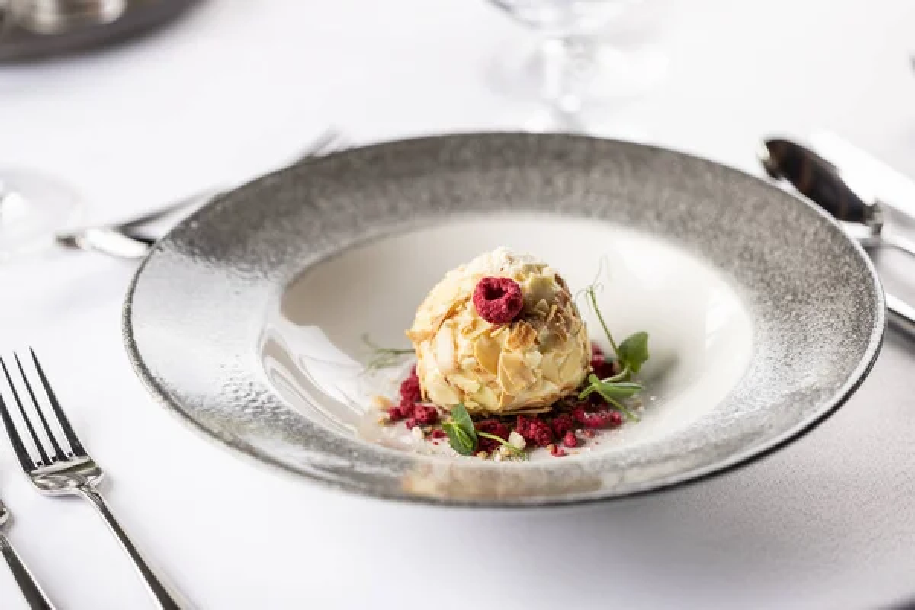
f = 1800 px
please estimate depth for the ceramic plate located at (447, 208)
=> About 73.7cm
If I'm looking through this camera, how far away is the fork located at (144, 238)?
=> About 76.9cm
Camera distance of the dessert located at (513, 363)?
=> About 64.7cm
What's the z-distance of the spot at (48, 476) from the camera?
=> About 63.0cm
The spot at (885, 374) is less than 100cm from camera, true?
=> Yes
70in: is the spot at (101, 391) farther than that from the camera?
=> No
